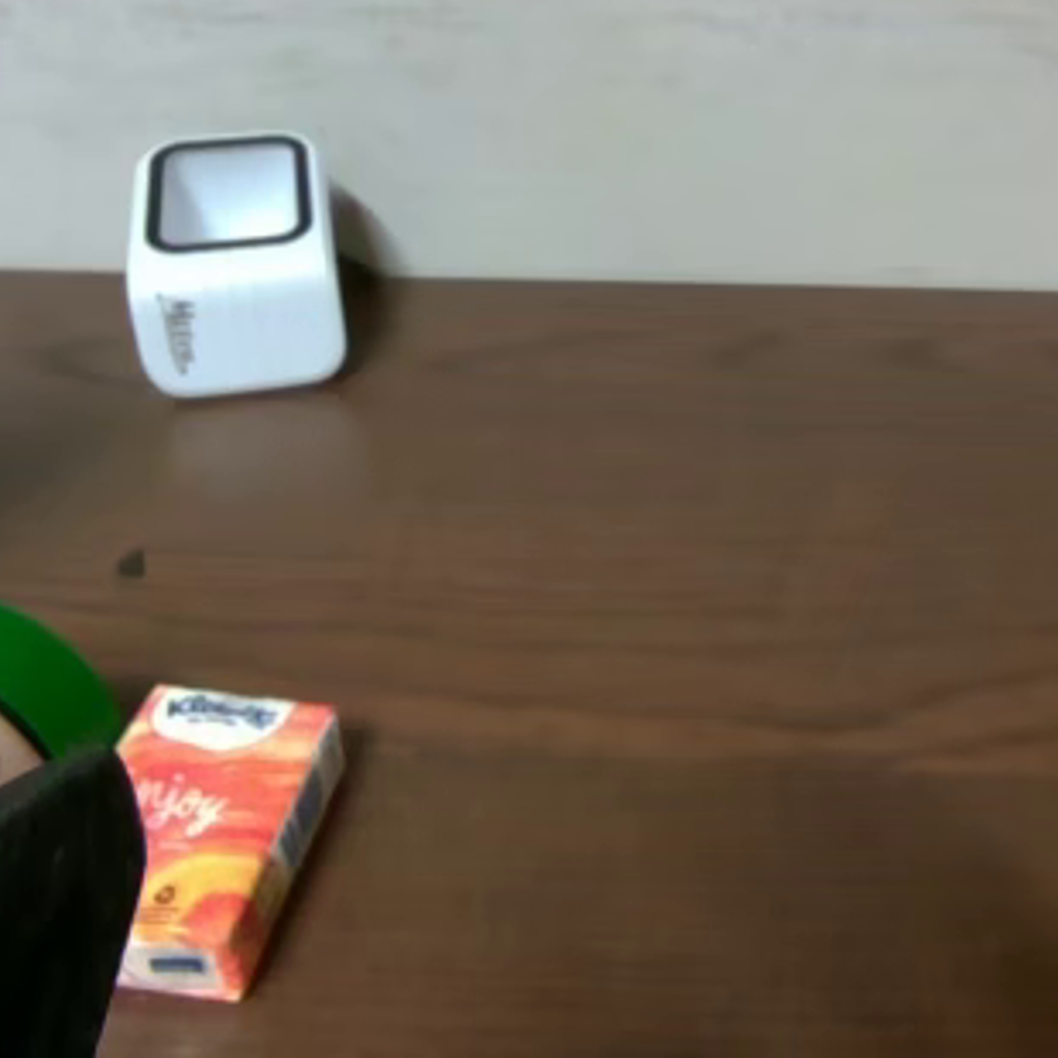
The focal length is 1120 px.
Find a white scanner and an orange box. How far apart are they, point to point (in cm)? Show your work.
White scanner: at (234, 251), depth: about 48.2 cm
Orange box: at (234, 761), depth: about 27.9 cm
Difference in the image plane: about 18.2 cm
Depth difference = 48.2 - 27.9 = 20.3 cm
Straight-line distance = sqrt(difference in the image plane^2 + depth difference^2) = sqrt(18.2^2 + 20.3^2) = 27.3 cm
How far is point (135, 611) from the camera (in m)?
0.373
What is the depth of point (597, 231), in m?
0.598
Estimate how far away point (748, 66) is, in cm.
54.7
